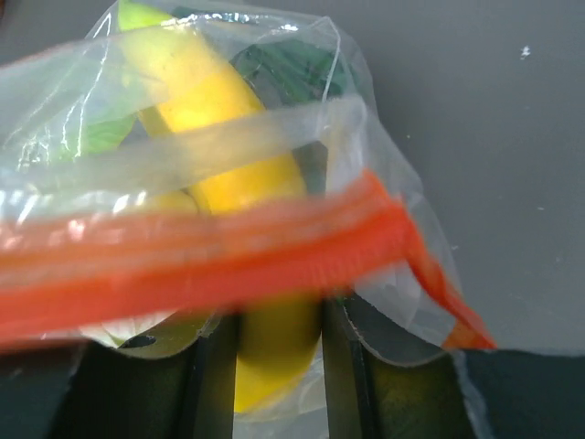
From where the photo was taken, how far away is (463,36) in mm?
192

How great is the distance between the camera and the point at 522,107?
18.2 centimetres

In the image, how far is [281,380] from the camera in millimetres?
131

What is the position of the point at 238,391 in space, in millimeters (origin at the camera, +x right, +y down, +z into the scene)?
(-20, 63, 132)

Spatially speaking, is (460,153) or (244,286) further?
(460,153)

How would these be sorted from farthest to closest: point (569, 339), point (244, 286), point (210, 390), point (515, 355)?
point (569, 339) → point (244, 286) → point (210, 390) → point (515, 355)

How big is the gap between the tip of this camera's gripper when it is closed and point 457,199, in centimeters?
10.7

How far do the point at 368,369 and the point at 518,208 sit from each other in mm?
160

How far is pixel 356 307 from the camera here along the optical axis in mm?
97

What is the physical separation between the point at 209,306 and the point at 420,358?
2.26 inches

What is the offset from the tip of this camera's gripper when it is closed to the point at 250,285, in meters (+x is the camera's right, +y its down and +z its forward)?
(-0.009, 0.000, -0.035)

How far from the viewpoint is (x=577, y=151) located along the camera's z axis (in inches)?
6.81

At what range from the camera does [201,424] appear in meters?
0.07

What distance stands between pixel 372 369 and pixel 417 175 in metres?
0.16

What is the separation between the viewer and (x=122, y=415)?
0.145 ft

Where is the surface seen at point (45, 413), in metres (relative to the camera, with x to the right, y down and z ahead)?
(-0.021, 0.017, 0.031)

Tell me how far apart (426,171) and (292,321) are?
122 mm

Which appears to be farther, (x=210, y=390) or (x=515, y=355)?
(x=210, y=390)

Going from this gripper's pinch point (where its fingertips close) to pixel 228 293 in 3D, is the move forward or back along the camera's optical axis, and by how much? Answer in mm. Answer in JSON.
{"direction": "back", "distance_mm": 41}

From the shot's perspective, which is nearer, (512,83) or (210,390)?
(210,390)

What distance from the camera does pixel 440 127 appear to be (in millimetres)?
196

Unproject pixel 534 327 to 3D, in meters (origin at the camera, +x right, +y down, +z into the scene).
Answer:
(0.122, 0.053, 0.178)

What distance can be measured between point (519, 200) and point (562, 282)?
0.146ft

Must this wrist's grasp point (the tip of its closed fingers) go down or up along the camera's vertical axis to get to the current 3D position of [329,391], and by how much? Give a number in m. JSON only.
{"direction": "down", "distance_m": 0.034}

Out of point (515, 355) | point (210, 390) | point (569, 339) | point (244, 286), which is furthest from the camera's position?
point (569, 339)

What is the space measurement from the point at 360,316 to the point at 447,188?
130 mm

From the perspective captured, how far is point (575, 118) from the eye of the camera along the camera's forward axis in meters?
0.17
